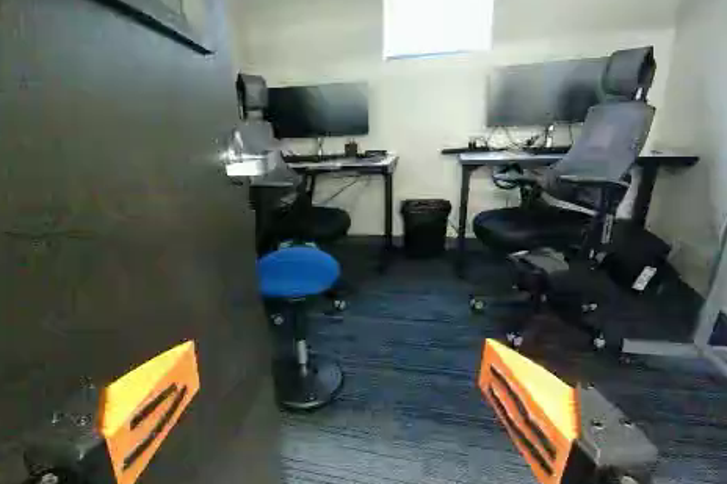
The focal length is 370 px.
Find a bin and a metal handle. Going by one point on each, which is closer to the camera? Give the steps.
Bin: at (425, 226), depth: about 278.6 cm
Metal handle: at (243, 165), depth: about 59.8 cm
Comparison: 59.8 < 278.6
Answer: metal handle
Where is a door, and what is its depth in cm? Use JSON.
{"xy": [21, 188], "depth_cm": 21.2}
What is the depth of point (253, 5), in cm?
279.1
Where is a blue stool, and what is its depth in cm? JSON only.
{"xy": [298, 273], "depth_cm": 129.5}
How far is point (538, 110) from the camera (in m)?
2.464
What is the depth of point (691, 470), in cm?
108.6
